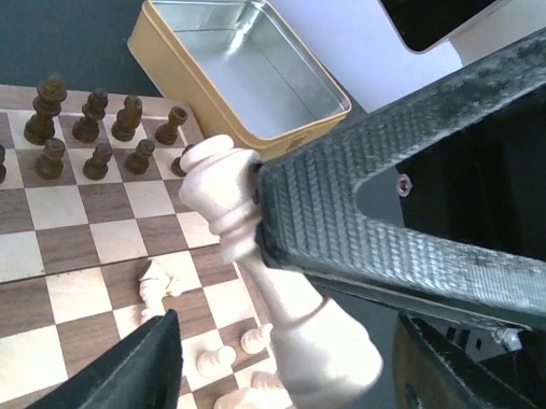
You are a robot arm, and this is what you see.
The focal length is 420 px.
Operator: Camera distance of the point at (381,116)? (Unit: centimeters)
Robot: Relative to the camera, the point at (381,116) sits at a depth of 7.1 cm.
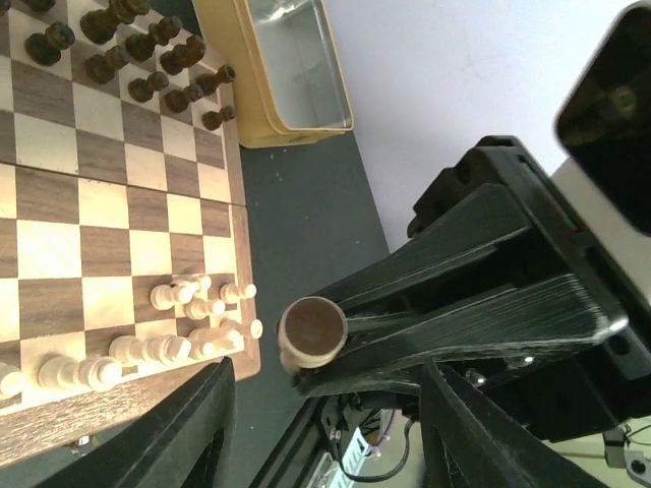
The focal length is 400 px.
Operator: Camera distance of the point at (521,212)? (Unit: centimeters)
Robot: Relative to the camera, the point at (521,212) sits at a depth of 11.8 cm.
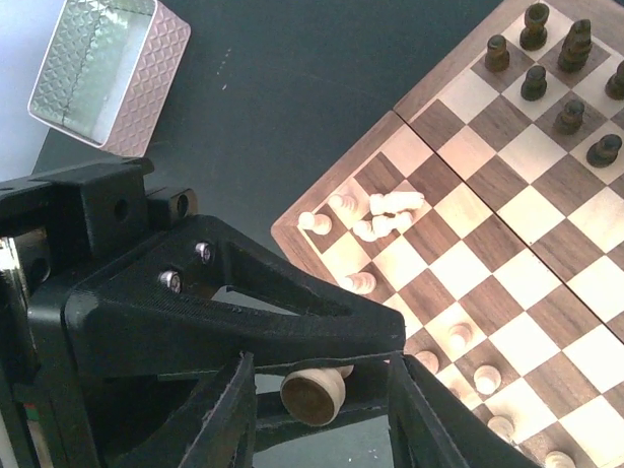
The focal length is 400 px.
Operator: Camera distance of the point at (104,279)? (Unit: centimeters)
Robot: Relative to the camera, the point at (104,279) sits at a depth of 9.6 cm.
